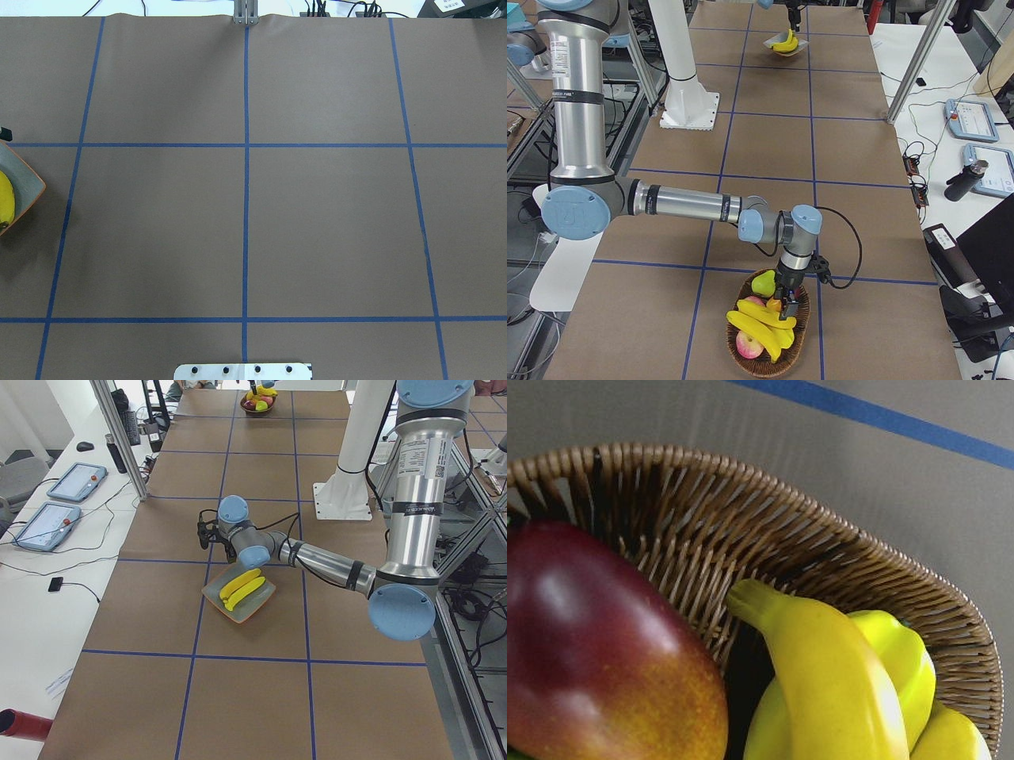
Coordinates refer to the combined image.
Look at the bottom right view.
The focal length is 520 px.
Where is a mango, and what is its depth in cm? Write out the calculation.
Pixel: (574, 664)
Edge pixels: (526, 754), (650, 585)
Size in pixels = sqrt((650 - 526)**2 + (754 - 585)**2) = 210 px
True size ~ 6.3 cm
Depth = focal length * true size / size in pixels = 520 * 6.3 / 210 = 15.6 cm
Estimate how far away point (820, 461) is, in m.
0.241
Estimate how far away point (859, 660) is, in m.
0.177
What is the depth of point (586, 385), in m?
0.190
